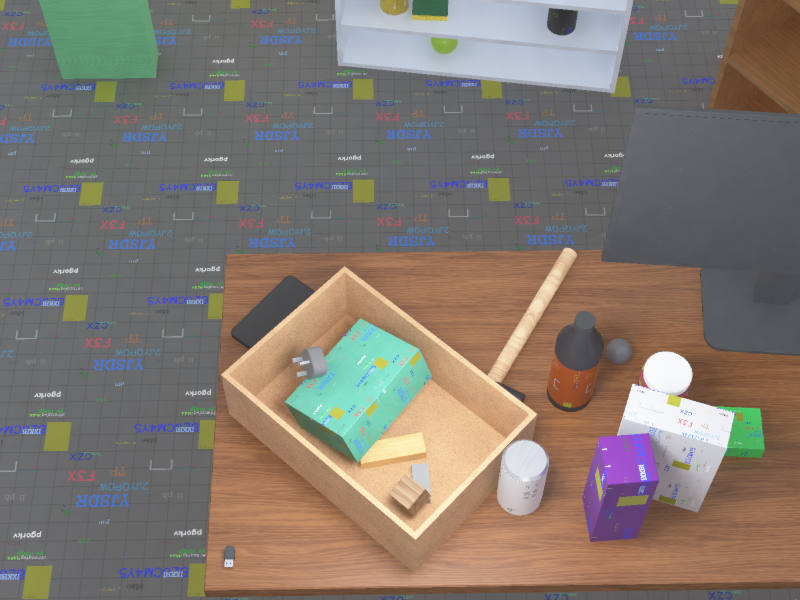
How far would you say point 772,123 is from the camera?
1770mm

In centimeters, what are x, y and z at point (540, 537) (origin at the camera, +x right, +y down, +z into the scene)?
(20.3, 34.4, 192.7)

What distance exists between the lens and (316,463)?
6.193 feet

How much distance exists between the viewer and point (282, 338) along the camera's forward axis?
2.004 metres

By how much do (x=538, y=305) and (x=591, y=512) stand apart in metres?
0.371

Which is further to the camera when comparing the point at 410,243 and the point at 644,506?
the point at 410,243

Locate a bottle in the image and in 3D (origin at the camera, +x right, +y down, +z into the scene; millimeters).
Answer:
(575, 364), at (253, 93, 1923)

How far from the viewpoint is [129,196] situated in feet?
10.841

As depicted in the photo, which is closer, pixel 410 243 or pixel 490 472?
pixel 490 472

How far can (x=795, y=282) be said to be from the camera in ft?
6.842

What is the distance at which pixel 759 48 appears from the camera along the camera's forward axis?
319.5 centimetres

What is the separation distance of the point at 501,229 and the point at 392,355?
134.5cm

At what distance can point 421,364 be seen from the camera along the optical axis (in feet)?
6.467

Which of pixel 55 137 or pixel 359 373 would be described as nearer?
pixel 359 373

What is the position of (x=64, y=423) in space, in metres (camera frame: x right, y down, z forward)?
(-0.744, 0.274, 2.955)

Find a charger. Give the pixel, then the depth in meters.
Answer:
(311,363), 1.943 meters

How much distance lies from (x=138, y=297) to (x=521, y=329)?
1.324m

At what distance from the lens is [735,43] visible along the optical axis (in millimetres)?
3150

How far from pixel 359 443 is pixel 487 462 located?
195 millimetres
